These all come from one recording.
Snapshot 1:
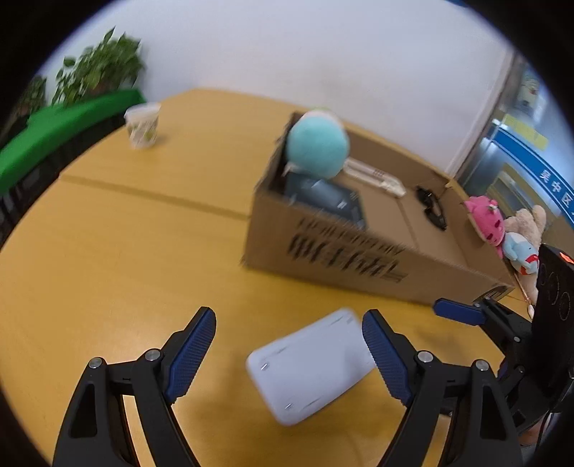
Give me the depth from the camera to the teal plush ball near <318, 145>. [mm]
270
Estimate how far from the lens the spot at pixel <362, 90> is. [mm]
700
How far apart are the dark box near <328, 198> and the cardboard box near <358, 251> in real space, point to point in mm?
88
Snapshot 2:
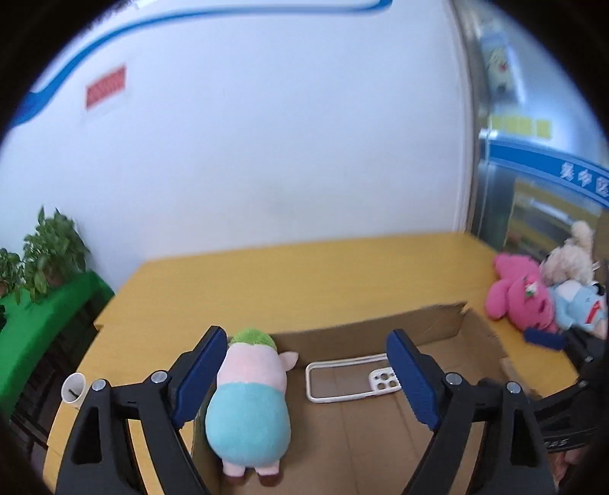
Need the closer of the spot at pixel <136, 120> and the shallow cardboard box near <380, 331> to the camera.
shallow cardboard box near <380, 331>
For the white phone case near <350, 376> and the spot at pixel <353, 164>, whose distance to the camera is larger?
spot at pixel <353, 164>
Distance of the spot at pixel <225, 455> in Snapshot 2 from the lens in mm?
162
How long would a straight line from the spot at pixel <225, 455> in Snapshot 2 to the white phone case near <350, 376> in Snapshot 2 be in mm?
220
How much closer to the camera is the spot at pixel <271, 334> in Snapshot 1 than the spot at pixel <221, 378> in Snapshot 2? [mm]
45
